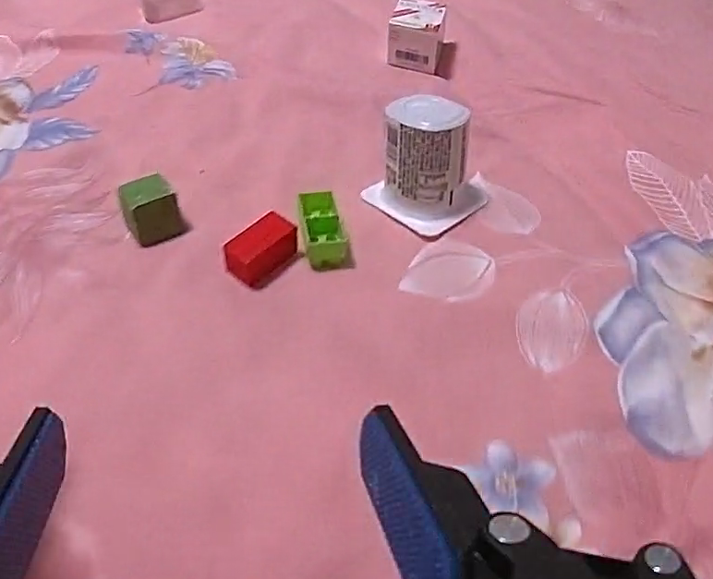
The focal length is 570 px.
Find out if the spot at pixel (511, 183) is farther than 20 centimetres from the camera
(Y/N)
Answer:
Y
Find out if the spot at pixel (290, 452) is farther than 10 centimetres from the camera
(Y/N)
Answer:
Y
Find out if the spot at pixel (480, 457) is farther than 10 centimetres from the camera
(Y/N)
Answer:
Y
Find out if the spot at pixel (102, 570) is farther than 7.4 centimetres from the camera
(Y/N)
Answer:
Y
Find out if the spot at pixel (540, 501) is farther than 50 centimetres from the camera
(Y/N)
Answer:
N
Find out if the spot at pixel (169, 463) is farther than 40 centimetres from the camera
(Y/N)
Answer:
N
